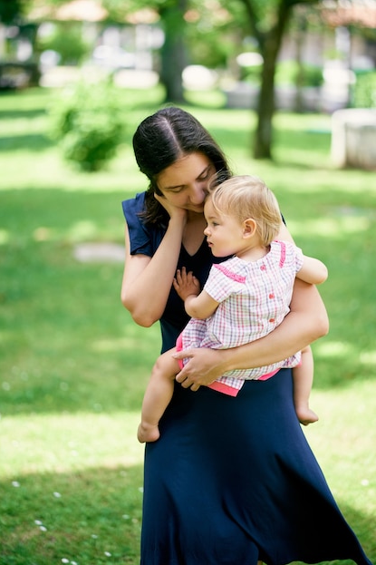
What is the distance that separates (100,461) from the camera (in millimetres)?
4312

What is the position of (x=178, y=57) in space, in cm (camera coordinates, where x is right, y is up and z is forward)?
(-32, 802, 2852)

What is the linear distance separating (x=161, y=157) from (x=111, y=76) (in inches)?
525

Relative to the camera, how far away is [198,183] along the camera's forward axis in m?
2.36

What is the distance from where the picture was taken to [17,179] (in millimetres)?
13814

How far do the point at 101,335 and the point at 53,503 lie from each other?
2.78 metres

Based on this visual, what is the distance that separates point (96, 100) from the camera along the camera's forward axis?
14.3 meters

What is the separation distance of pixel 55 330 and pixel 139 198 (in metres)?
4.10

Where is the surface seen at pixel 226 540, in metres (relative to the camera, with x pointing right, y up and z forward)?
(0.11, -0.76, 2.36)

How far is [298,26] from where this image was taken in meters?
19.8

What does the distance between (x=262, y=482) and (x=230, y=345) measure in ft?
1.52

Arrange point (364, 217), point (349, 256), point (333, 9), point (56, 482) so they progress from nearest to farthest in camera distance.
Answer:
point (56, 482) < point (349, 256) < point (364, 217) < point (333, 9)

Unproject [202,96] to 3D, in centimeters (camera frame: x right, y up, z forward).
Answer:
(58, 745, 3204)

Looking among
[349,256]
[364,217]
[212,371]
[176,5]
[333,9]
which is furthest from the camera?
[176,5]

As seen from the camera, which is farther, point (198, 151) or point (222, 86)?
point (222, 86)

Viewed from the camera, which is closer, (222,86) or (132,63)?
(222,86)

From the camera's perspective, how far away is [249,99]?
88.4 feet

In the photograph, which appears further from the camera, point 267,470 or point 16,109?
point 16,109

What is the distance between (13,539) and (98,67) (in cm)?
1360

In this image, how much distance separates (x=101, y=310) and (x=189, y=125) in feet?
15.9

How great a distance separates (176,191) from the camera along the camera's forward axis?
7.79ft

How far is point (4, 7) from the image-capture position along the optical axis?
29.6 metres

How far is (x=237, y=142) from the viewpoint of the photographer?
58.1ft
